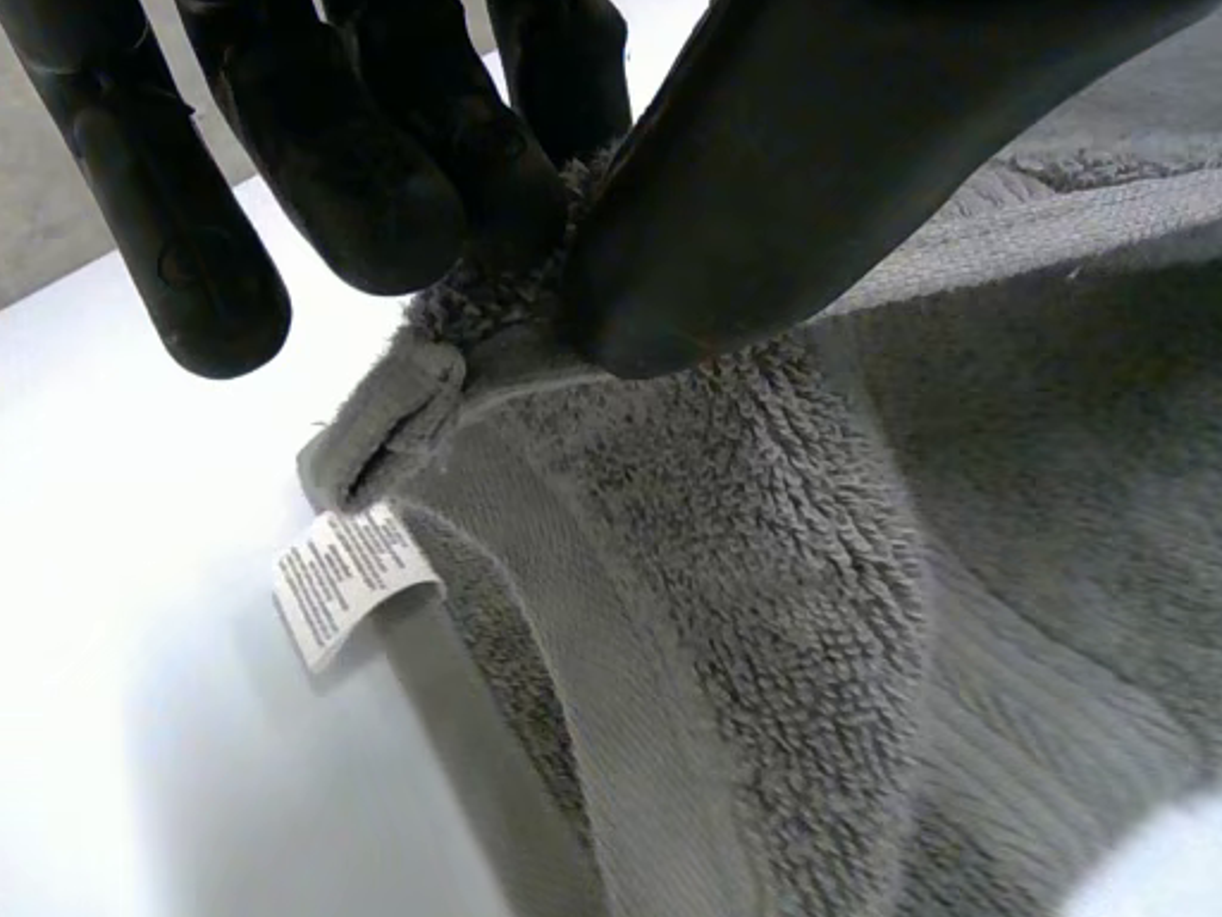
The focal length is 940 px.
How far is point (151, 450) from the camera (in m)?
0.37
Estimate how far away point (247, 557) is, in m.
0.29
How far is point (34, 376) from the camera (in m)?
0.48
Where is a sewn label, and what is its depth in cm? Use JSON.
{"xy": [347, 583], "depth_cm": 26.6}
